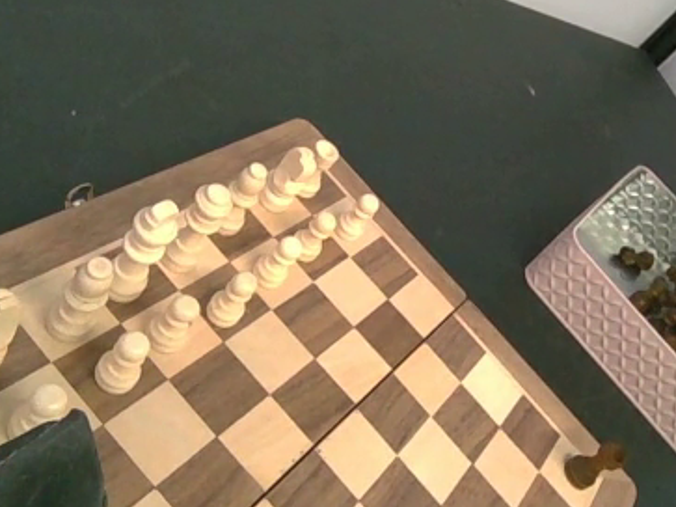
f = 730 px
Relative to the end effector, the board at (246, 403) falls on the left.
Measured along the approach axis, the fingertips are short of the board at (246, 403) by 163 millimeters.
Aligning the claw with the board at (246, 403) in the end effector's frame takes 79 millimeters to the left and 128 millimeters down.
